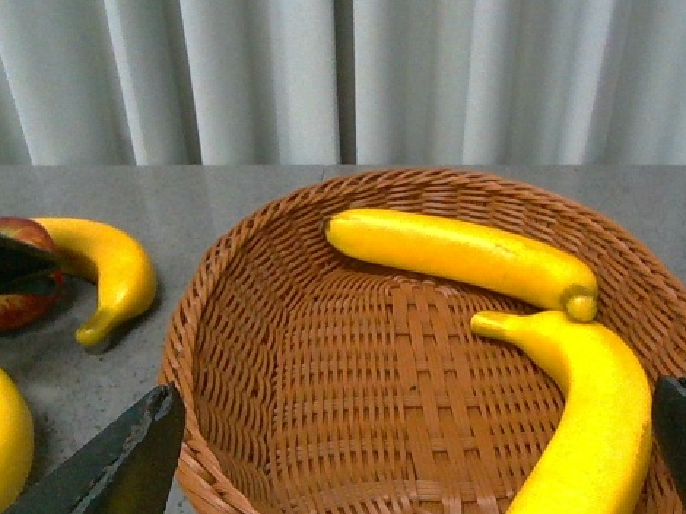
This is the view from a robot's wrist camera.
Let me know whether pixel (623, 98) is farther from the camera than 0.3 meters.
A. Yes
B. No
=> A
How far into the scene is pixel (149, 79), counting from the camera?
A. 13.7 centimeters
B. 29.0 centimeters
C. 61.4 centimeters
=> C
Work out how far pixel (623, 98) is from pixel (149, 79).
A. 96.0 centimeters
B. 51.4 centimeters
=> B
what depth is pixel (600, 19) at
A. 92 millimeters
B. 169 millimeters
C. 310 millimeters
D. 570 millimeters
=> D
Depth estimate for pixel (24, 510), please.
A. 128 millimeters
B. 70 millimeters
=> B
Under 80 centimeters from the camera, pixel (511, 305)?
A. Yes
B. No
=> A
